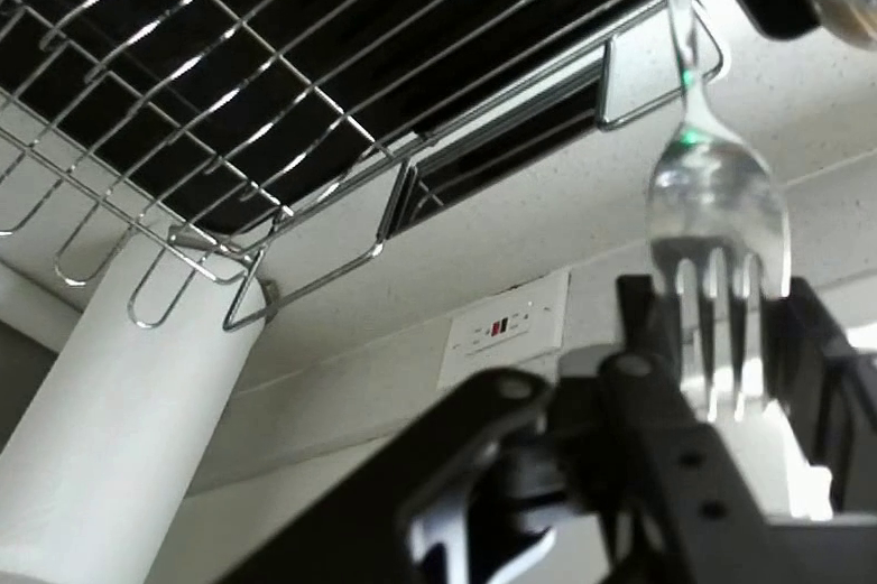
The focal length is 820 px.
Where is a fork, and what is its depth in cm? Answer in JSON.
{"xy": [716, 209], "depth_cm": 16.2}
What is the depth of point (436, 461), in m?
0.102
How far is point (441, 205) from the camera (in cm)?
50.3
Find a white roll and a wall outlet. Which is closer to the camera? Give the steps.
White roll: at (63, 528), depth ≈ 54.4 cm
Wall outlet: at (506, 330), depth ≈ 67.7 cm
Depths: 54.4 < 67.7
Closer: white roll
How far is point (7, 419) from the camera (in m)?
0.761
